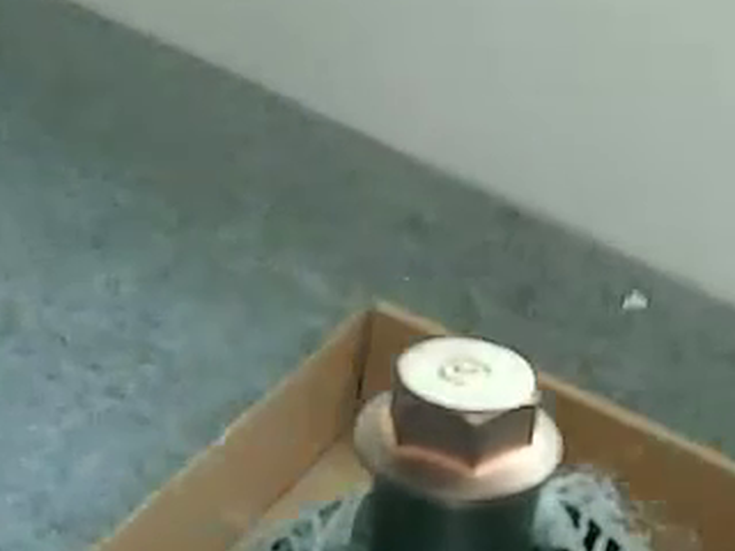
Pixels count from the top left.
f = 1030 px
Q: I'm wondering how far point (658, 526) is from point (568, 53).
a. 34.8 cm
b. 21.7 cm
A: b.
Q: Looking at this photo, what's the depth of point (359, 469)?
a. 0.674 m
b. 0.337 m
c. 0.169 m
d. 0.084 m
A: b.
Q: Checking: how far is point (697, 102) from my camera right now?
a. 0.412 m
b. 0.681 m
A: a.
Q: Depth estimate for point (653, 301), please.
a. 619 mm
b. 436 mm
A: b.
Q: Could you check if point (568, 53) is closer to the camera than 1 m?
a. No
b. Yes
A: b.
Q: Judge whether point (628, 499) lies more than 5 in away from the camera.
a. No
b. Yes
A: b.
